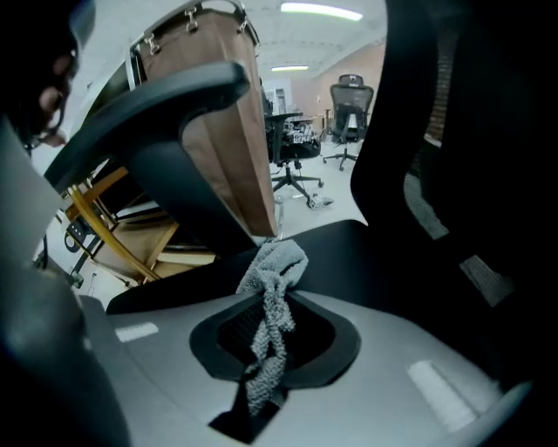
Judging by eye, the seat at [349, 254] is 143 mm from the camera.
Judging by eye, the point at [252, 193] is 467 mm from the camera.
Judging by eye, the point at [306, 135] is 801 mm from the camera.
